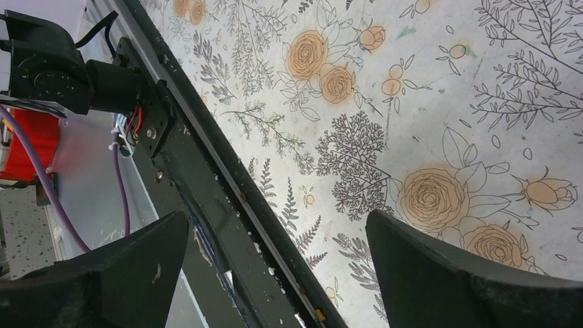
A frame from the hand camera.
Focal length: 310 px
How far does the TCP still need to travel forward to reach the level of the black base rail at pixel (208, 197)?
It's 120 mm.
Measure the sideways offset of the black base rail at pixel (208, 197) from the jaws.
That's 75 mm to the left.
